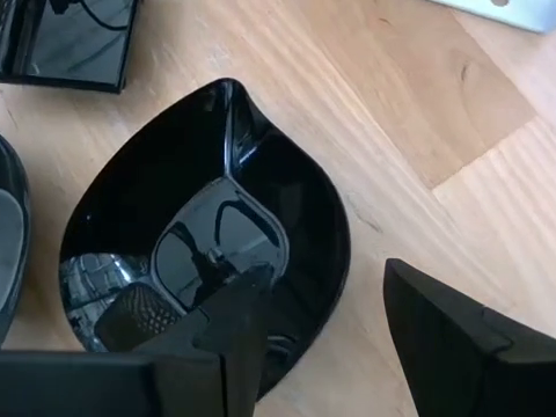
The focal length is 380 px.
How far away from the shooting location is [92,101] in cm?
15.8

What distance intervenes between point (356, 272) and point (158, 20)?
5.20 inches

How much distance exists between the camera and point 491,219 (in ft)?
0.412

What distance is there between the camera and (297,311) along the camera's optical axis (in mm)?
114

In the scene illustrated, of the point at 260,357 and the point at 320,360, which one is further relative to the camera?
the point at 320,360

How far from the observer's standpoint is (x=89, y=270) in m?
0.121

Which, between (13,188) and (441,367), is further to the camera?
(13,188)

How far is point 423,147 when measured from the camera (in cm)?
13.3

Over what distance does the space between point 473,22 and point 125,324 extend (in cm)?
16.4

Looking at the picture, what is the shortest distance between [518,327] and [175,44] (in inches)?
6.04

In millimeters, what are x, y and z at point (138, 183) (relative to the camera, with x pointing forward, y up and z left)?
(124, 8, 46)

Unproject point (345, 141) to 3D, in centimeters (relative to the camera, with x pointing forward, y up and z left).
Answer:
(13.8, 2.5, -2.5)

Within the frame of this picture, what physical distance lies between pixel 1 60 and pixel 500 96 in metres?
0.189

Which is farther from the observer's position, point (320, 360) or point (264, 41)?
point (264, 41)

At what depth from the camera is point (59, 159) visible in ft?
0.511

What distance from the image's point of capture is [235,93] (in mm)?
119

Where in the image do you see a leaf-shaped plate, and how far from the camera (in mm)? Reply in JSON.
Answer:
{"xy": [205, 278], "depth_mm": 123}

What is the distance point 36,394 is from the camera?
3.4 cm
